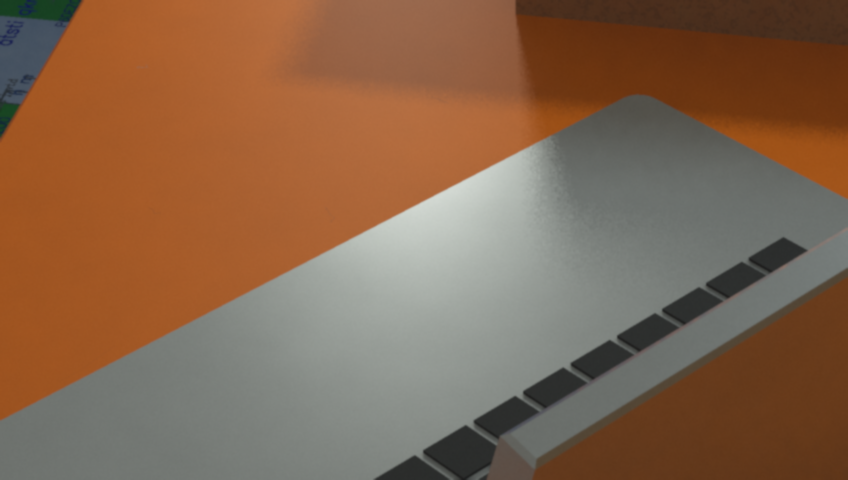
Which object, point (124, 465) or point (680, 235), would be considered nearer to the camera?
point (124, 465)

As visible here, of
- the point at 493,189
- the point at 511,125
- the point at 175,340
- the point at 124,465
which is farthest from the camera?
the point at 511,125

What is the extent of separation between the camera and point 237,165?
831 millimetres

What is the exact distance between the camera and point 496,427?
0.699 meters

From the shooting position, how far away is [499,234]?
778 mm

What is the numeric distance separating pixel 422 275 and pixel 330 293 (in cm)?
2.9

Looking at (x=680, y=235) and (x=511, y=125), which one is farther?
(x=511, y=125)

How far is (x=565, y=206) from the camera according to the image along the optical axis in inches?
31.10

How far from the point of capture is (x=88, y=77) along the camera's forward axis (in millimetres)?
877

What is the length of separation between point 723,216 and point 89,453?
0.707 feet

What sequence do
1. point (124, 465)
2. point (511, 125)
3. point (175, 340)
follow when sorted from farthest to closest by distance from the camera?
point (511, 125), point (175, 340), point (124, 465)

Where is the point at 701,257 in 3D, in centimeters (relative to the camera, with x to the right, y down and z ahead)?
(8.3, 0.5, 76.7)

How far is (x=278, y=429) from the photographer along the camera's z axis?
70.1 centimetres

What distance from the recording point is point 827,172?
2.714 feet

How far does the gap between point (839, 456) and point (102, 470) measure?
256 millimetres

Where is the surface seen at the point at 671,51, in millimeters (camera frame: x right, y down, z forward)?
(86, -66, 891)

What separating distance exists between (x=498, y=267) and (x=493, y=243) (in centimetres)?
1.3

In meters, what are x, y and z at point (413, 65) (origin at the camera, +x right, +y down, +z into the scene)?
(-0.004, -0.060, 0.883)

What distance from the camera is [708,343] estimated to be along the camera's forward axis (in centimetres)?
41.2

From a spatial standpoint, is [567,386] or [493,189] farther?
[493,189]

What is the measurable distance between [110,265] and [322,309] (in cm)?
7.8

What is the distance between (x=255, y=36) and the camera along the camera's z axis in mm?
900

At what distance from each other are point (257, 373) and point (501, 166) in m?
0.129
